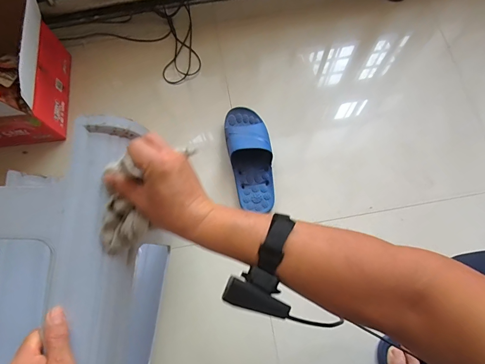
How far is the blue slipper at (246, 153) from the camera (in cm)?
74.0
